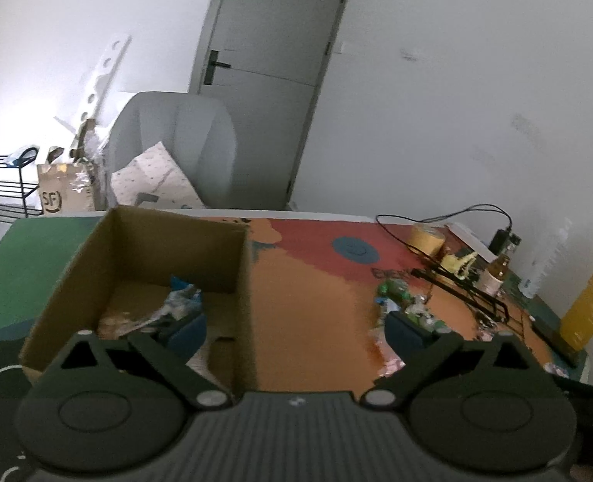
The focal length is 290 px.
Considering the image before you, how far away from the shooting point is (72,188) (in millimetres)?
1259

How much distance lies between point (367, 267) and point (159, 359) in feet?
1.469

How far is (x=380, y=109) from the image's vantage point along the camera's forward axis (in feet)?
4.244

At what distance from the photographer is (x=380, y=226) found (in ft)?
2.174

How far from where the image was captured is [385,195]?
4.221ft

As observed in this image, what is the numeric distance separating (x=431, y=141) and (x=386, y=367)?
100.6cm

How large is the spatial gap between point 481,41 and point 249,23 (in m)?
1.353

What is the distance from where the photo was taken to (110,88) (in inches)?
51.19

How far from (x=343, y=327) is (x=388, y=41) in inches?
58.50

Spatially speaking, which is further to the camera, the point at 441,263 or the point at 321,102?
the point at 321,102

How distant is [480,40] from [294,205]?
1692 millimetres

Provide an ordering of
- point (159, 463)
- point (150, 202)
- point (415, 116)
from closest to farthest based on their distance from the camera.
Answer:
point (159, 463) → point (150, 202) → point (415, 116)

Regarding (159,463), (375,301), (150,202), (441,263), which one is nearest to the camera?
(159,463)

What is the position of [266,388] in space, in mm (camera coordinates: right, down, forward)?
(-29, 141, 248)

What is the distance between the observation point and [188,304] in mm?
263

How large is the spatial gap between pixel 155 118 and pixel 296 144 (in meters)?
1.279

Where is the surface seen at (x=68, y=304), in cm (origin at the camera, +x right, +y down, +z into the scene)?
(-17.8, 4.8, 16.8)

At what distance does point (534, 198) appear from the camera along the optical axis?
25.21 inches

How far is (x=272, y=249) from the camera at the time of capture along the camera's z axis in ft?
1.523

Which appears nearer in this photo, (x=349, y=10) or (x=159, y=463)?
(x=159, y=463)

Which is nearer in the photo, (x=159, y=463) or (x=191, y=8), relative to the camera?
(x=159, y=463)

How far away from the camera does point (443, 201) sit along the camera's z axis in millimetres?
982

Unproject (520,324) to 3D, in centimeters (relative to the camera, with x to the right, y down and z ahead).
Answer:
(46.7, 17.1, 44.7)
